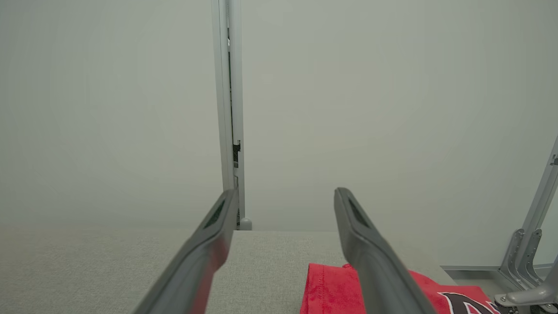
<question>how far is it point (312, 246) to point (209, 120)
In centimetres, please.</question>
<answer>around 43.4 cm</answer>
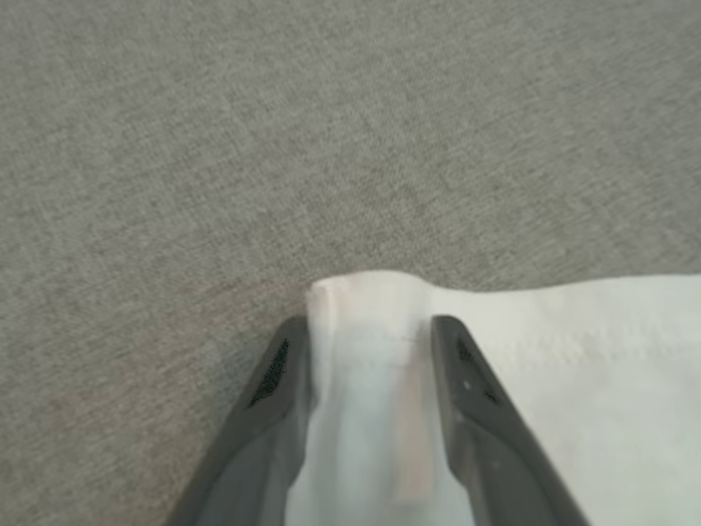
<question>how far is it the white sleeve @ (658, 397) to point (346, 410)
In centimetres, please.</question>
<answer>around 6.1 cm</answer>
